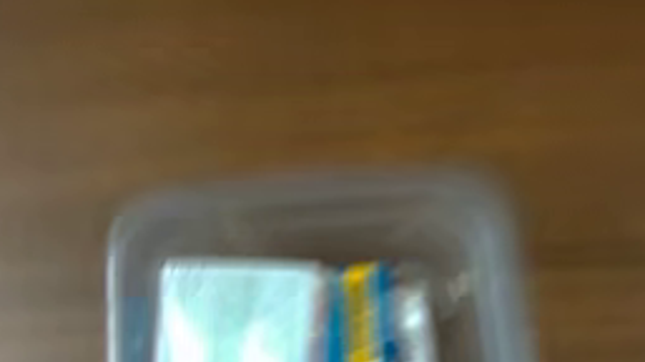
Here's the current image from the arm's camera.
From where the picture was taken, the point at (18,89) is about 40.3 cm away.
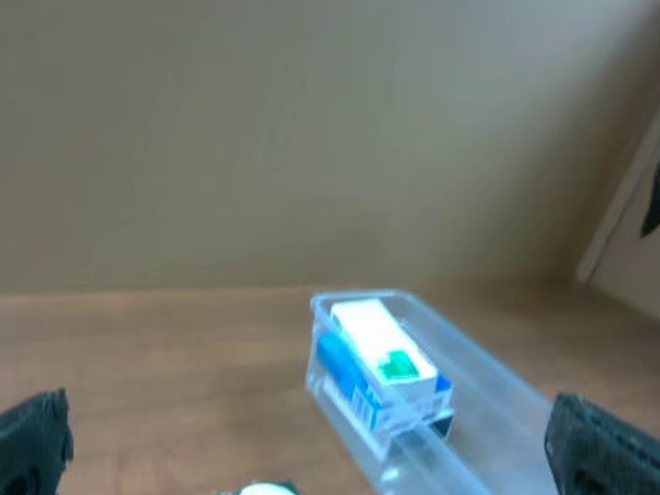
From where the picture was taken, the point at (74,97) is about 51.2 cm away.
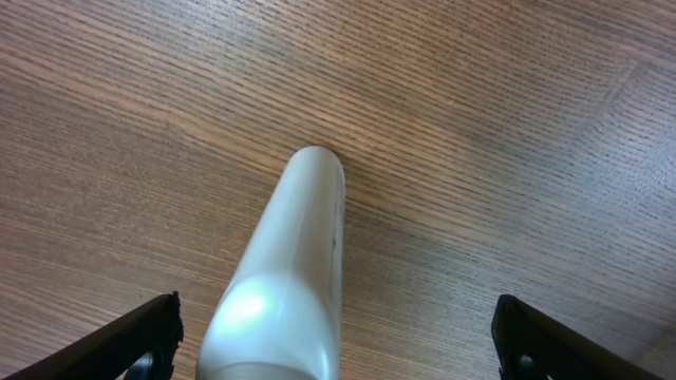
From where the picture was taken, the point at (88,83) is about 14.5 cm away.
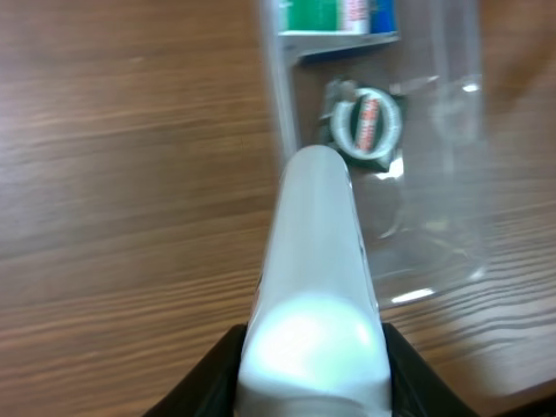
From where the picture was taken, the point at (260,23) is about 30.2 cm away.
